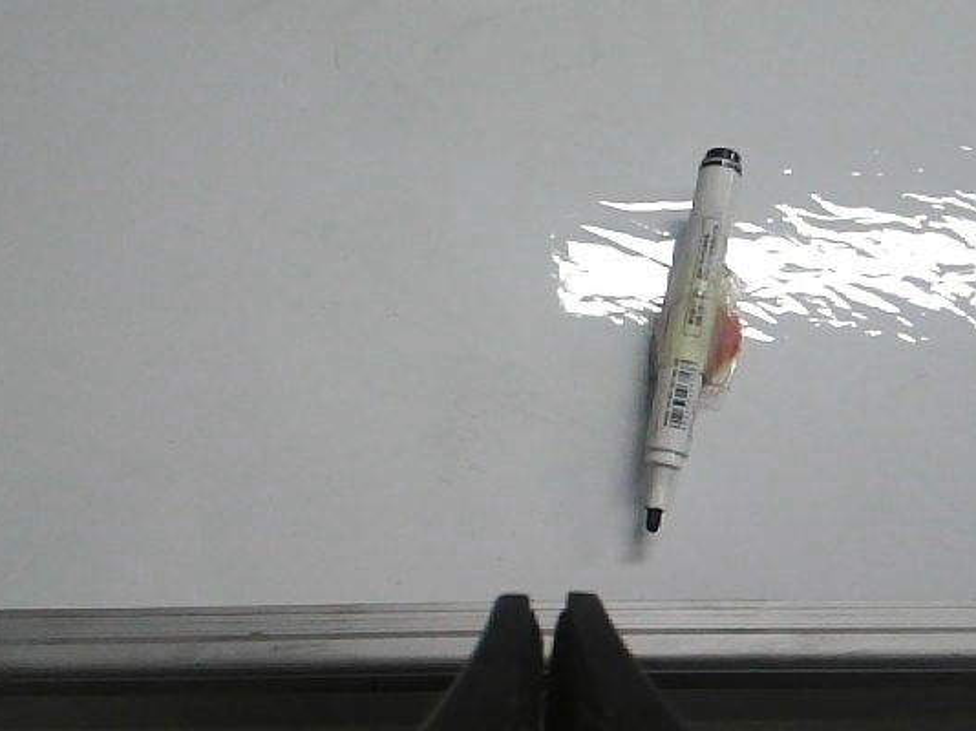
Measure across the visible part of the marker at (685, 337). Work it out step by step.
Actual size ≈ 12.6 cm
Edge pixels: (645, 499), (732, 149)
Apparent size = √((732 - 645)² + (499 - 149)²) = 361 px
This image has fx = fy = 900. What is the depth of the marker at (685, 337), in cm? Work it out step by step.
Distance from the camera = focal length · actual size / apparent size = 900 · 12.6 / 361 = 31.4 cm
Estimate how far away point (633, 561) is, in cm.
30.0
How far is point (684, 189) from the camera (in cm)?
34.7
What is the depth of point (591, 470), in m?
0.309
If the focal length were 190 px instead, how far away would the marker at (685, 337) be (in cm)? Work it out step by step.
Distance from the camera = focal length · actual size / apparent size = 190 · 12.6 / 361 = 6.6 cm
